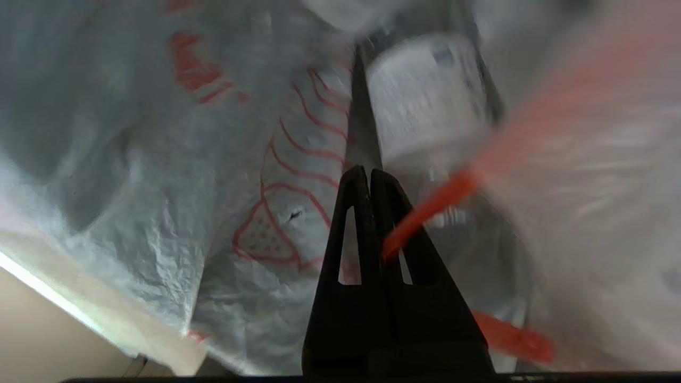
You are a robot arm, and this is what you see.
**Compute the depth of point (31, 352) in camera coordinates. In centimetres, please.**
Approx. 76.9 centimetres.

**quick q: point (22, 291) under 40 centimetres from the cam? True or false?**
False.

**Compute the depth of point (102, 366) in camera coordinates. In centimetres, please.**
Approx. 88.9 centimetres.

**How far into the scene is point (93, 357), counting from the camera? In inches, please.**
Approx. 34.4 inches.

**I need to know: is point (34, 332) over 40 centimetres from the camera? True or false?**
True.

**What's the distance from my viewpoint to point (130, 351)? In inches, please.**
Approx. 37.4 inches.

